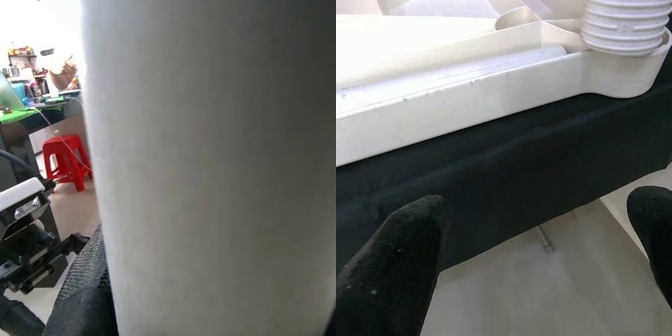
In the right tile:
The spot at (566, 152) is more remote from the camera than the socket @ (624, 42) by 5.1 centimeters.
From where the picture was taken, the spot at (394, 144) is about 19.6 centimeters away.
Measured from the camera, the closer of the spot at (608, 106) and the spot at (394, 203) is the spot at (394, 203).
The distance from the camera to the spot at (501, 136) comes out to 20.2 centimeters.
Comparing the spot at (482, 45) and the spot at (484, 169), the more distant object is the spot at (482, 45).
